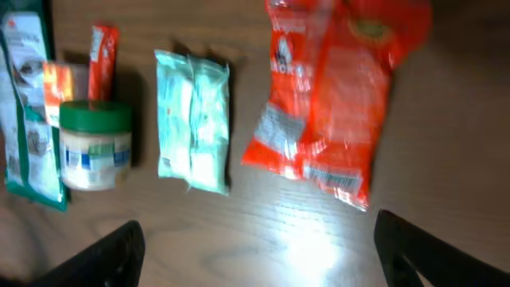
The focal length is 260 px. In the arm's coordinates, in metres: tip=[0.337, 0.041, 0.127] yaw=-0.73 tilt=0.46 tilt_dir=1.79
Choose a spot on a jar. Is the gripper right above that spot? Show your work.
Jar: pixel (96, 119)
Spot straight below the gripper: (306, 166)
Gap right in the image ≈ -0.195 m
Gap up in the image ≈ 0.029 m
Image right, in the arm's axes = (cos(yaw), sin(yaw)) = (cos(-0.73), sin(-0.73)) = (0.745, -0.667)
Image up, in the arm's axes = (-sin(yaw), cos(yaw)) = (0.667, 0.745)
Move = gap right × image right + gap up × image up = -0.195 × (0.745, -0.667) + 0.029 × (0.667, 0.745) = (-0.126, 0.152) m
New position = tip + move = (0.337, 0.041) + (-0.126, 0.152) = (0.211, 0.193) m
Distance to move = √((-0.126)² + 0.152²) = 0.197 m
Lined up (within 0.02 m)? 0.197 ≥ 0.02, so no
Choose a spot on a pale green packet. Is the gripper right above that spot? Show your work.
Pale green packet: pixel (192, 76)
Spot straight below the gripper: (306, 166)
Gap right in the image ≈ -0.104 m
Gap up in the image ≈ 0.068 m
Image right, in the arm's axes = (cos(yaw), sin(yaw)) = (cos(-0.73), sin(-0.73)) = (0.745, -0.667)
Image up, in the arm's axes = (-sin(yaw), cos(yaw)) = (0.667, 0.745)
Move = gap right × image right + gap up × image up = -0.104 × (0.745, -0.667) + 0.068 × (0.667, 0.745) = (-0.032, 0.120) m
New position = tip + move = (0.337, 0.041) + (-0.032, 0.120) = (0.305, 0.161) m
Distance to move = √((-0.032)² + 0.120²) = 0.124 m
Lined up (within 0.02 m)? 0.124 ≥ 0.02, so no
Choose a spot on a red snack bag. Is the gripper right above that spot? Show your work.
Red snack bag: pixel (105, 34)
Spot straight below the gripper: (306, 166)
Gap right in the image ≈ -0.229 m
Gap up in the image ≈ 0.117 m
Image right, in the arm's axes = (cos(yaw), sin(yaw)) = (cos(-0.73), sin(-0.73)) = (0.745, -0.667)
Image up, in the arm's axes = (-sin(yaw), cos(yaw)) = (0.667, 0.745)
Move = gap right × image right + gap up × image up = -0.229 × (0.745, -0.667) + 0.117 × (0.667, 0.745) = (-0.093, 0.240) m
New position = tip + move = (0.337, 0.041) + (-0.093, 0.240) = (0.244, 0.281) m
Distance to move = √((-0.093)² + 0.240²) = 0.257 m
Lined up (within 0.02 m)? 0.257 ≥ 0.02, so no
